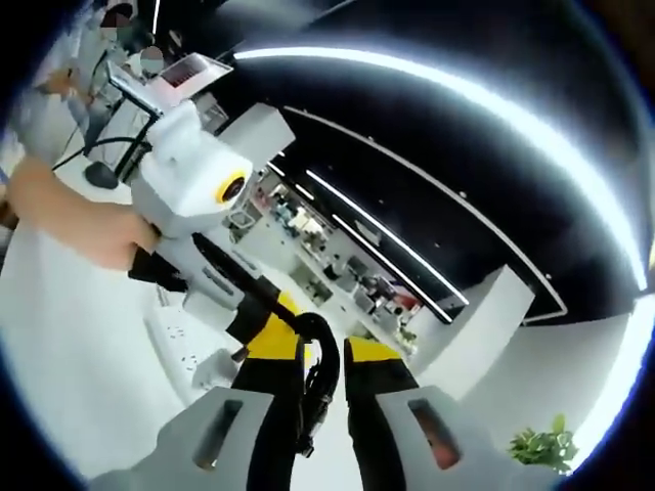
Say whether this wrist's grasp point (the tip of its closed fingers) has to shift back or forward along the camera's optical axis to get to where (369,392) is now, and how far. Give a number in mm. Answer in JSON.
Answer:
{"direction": "back", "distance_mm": 65}

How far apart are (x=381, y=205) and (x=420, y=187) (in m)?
1.47

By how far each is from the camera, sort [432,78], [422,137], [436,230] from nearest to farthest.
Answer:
[432,78]
[422,137]
[436,230]

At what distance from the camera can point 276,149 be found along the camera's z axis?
4592 millimetres

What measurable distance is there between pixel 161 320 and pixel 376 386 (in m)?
0.30

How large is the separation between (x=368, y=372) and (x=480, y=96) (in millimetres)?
2266

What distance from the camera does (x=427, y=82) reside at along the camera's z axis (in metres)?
1.56

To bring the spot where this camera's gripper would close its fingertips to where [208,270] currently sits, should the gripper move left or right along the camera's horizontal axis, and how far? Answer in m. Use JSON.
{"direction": "left", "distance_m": 0.089}

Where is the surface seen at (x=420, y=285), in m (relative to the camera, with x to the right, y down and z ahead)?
(2.318, 0.997, 4.896)

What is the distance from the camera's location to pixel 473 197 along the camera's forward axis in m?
2.18

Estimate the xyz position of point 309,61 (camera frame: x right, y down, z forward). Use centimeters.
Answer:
(-24.6, -285.3, 246.6)

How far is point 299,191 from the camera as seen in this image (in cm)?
572.1

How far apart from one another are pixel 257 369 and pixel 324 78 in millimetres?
3653

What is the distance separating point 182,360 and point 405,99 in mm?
2783

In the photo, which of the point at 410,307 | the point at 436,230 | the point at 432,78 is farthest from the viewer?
the point at 410,307

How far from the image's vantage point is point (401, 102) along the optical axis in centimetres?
205.8

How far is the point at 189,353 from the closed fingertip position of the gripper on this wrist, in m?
0.24

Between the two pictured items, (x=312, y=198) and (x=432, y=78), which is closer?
(x=432, y=78)

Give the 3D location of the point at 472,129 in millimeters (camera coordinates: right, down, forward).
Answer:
(1472, -1163, 1570)

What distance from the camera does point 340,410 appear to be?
0.39m

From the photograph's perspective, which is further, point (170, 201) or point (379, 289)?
point (379, 289)

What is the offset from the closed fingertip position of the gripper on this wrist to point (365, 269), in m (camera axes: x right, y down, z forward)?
(1.030, 0.570, 5.374)

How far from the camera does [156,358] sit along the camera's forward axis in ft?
0.56

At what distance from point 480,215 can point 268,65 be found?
15.197 feet

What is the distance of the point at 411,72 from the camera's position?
1344 mm

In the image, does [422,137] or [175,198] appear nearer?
[175,198]

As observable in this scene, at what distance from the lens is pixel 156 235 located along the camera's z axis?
0.11m
